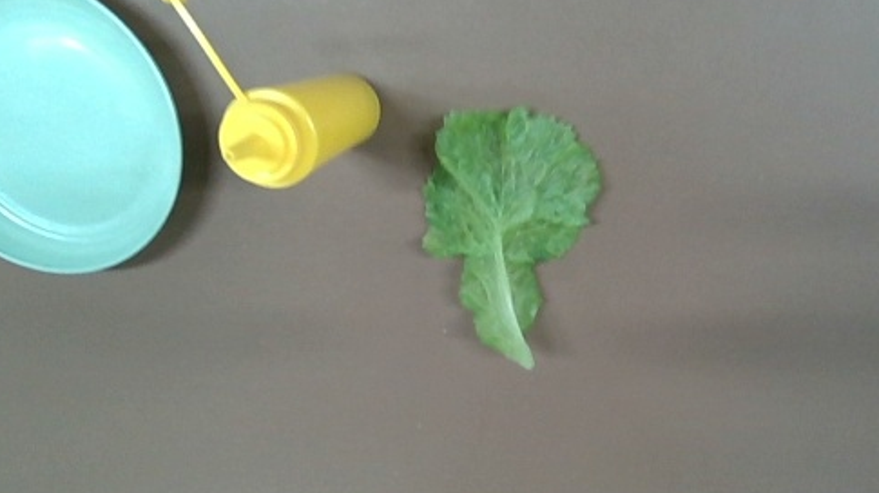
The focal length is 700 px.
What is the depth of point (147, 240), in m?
0.478
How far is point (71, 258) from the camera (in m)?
0.495
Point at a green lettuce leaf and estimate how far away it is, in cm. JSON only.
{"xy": [511, 189], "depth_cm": 45.7}
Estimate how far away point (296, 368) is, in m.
0.534
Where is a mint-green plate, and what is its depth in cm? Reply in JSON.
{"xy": [53, 158], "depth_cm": 48.5}
